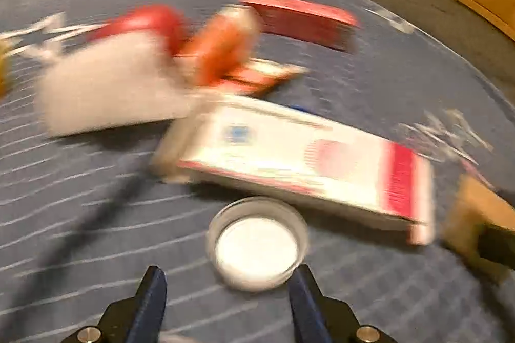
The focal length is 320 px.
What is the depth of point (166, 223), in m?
0.134
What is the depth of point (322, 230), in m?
0.141
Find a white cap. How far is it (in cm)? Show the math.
Pixel: (256, 243)
Edge pixels: (237, 200), (280, 285)
Apparent size = √((280 − 237)² + (285 − 200)²) = 95 px
Real size ≈ 4.1 cm
Depth = focal length × real size ÷ apparent size = 320 × 4.1 ÷ 95 = 13.8 cm
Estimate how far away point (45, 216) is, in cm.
12.6
